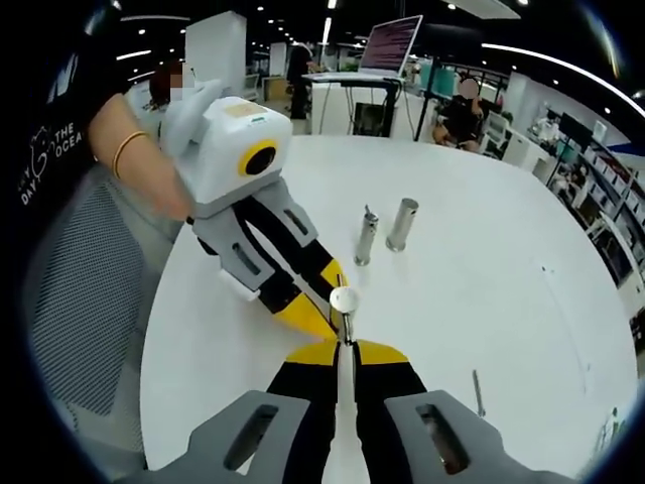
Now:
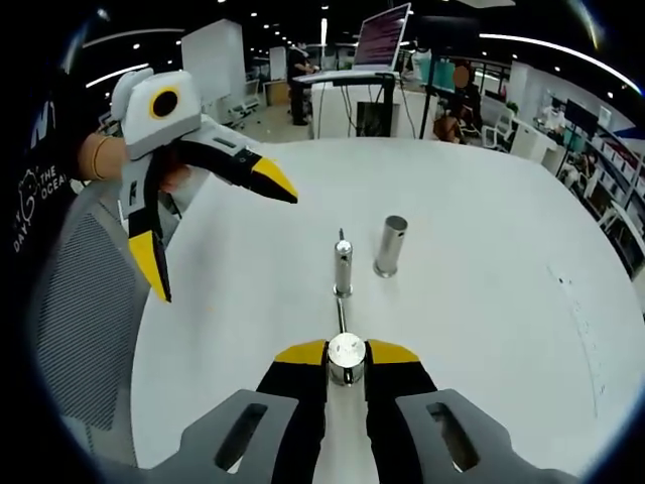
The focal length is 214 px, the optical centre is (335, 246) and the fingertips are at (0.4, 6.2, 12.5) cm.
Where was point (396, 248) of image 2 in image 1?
[407, 225]
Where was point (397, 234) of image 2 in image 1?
[410, 212]
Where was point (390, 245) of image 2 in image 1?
[403, 221]
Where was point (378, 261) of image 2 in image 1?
[391, 236]
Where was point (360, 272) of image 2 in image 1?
[375, 245]
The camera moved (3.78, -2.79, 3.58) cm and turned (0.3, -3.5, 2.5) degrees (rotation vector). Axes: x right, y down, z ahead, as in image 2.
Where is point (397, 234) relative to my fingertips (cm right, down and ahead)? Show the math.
In image 1: (410, 212)
Lens distortion: too large to triangulate
Estimated depth ≈ 17.0 cm
Right of the camera ≈ 5.1 cm
Down from the camera ≈ -1.0 cm
From the fingertips = (right, down, depth) - fingertips = (5.1, -1.0, 17.0) - (0.4, 6.2, 12.5) = (4.7, -7.2, 4.5) cm
Between the fingers? no
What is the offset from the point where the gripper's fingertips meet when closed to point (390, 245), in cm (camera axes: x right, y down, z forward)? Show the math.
In image 1: (403, 221)
Lens distortion: small
Without the rotation = (403, 221) rotated by (-0.3, 3.5, -2.5) degrees = (416, 218)
Shift in y = 218 - 245 = -27 px
Pixels from centre = 218 - 246 = -28 px
Depth = (focal length × move down - pixels from centre × move ahead) / shift = (214 × (-2.79) - (-28) × 3.58) / (-27) = (-597.06 - (-100.24)) / (-27) = -496.82 / (-27) = 18.4 cm
Right of the camera = (x - centre x) × depth / focal length = (390 - 335) × 18.4 / 214 = 4.7 cm
Down from the camera = (y - centre y) × depth / focal length = (245 - 246) × 18.4 / 214 = -0.1 cm
From the fingertips = (right, down, depth) - fingertips = (4.7, -0.1, 18.4) - (0.4, 6.2, 12.5) = (4.3, -6.3, 5.9) cm
Between the fingers? no
